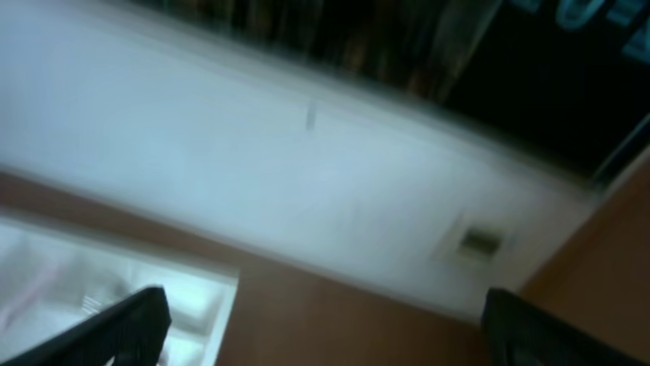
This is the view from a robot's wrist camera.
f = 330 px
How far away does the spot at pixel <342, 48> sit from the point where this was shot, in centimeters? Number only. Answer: 50.5
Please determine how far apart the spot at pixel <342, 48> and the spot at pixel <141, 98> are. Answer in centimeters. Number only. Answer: 36.3
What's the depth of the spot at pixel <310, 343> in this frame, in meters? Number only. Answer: 0.573
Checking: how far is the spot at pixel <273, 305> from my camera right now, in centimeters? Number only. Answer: 60.5
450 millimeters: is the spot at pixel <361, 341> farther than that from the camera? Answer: yes
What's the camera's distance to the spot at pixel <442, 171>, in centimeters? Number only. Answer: 60.9
